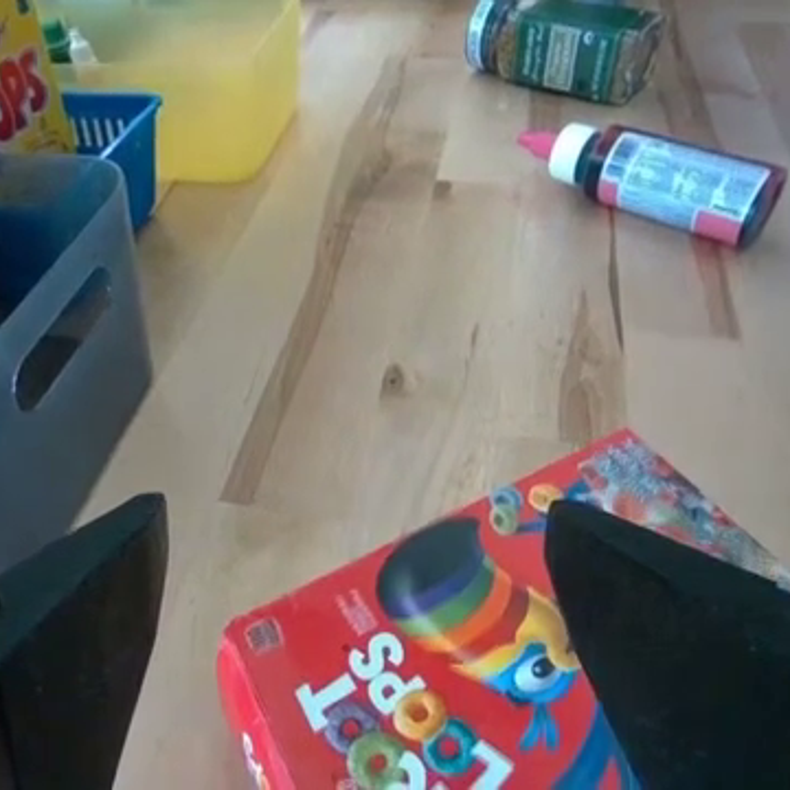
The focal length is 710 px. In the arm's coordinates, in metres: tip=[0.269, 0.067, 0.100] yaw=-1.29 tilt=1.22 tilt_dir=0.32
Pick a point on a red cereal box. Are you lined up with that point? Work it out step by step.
Red cereal box: pixel (464, 657)
Spot straight below the gripper: (370, 710)
Error right in the picture ~ 0.020 m
Error up in the picture ~ 0.010 m
Picture right, in the arm's axes = (cos(yaw), sin(yaw)) = (cos(-1.29), sin(-1.29)) = (0.277, -0.961)
Picture up, in the arm's axes = (-sin(yaw), cos(yaw)) = (0.961, 0.277)
Move = error right * picture right + error up * picture up = 0.020 * (0.277, -0.961) + 0.010 * (0.961, 0.277) = (0.015, -0.016) m
Target = tip + move = (0.269, 0.067) + (0.015, -0.016) = (0.284, 0.051) m
Length of the move = sqrt(0.015**2 + (-0.016)**2) = 0.022 m
Lined up (within 0.02 m)? 0.022 >= 0.02, so no
